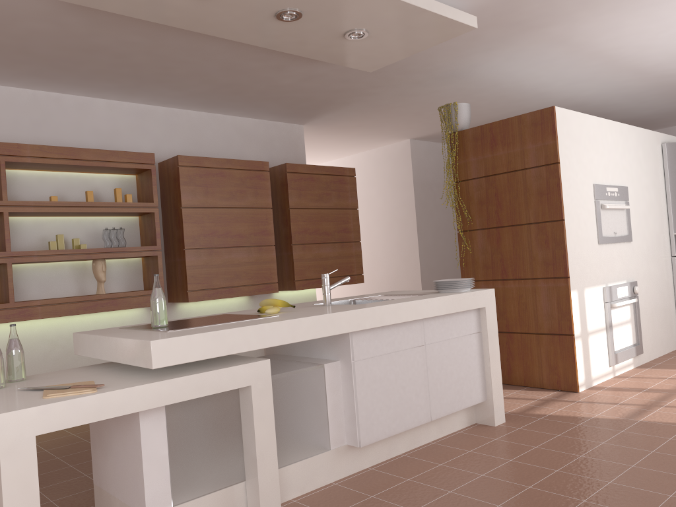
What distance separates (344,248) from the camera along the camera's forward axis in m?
5.92

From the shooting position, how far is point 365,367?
9.18ft

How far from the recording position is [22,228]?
13.9 feet

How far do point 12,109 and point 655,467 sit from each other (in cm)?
462

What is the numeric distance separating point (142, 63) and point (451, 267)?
191 inches

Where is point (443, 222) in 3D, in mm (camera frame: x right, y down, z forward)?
(1371, -408, 7625)

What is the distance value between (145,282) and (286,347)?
2.09 m

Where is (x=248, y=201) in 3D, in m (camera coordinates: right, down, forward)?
(-0.79, -0.46, 5.18)

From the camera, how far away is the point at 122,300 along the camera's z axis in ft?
14.3

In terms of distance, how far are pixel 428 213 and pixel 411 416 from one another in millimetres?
4706

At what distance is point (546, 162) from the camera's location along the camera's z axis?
13.6 ft

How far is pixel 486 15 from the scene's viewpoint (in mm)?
3670

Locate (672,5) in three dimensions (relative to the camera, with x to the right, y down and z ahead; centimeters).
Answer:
(214, -158, 374)

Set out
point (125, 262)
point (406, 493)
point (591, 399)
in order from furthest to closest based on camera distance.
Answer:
point (125, 262)
point (591, 399)
point (406, 493)

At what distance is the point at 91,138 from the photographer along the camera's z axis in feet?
15.3

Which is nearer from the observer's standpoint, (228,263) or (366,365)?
(366,365)

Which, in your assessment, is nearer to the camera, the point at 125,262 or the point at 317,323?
the point at 317,323

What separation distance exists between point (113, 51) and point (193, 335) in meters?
2.45

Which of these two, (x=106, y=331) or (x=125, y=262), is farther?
(x=125, y=262)

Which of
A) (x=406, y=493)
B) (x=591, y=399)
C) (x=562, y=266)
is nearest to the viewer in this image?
(x=406, y=493)

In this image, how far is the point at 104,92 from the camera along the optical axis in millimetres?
4592

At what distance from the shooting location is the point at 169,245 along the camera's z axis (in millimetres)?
4930

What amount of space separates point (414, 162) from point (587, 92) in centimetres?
222
